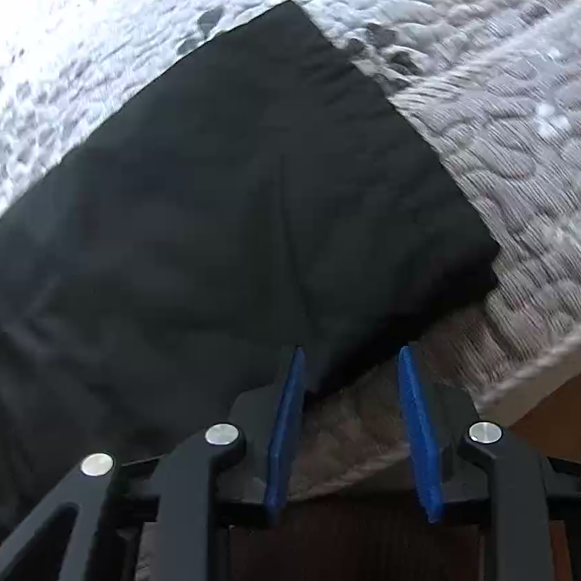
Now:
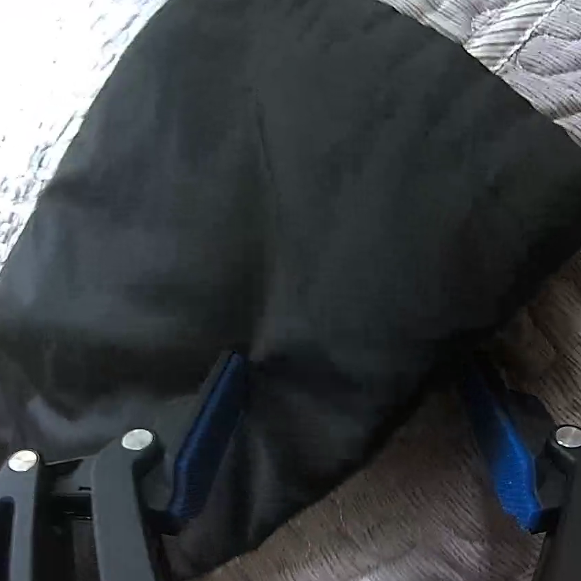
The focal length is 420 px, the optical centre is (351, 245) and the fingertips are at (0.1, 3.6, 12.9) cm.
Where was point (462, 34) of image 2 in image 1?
[452, 60]
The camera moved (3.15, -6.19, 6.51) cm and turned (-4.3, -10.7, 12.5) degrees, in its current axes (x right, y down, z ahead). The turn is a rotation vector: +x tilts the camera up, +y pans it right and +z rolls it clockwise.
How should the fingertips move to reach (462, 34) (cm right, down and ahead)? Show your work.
Same point in image 1: (452, 60)
Lens distortion: too large to triangulate
Estimated depth ~ 14.5 cm
Right of the camera ~ 4.3 cm
Down from the camera ~ -8.2 cm
Offset = (right, down, depth) - fingertips = (4.3, -8.2, 14.5) - (0.1, 3.6, 12.9) = (4.2, -11.8, 1.6) cm
Between the fingers? no
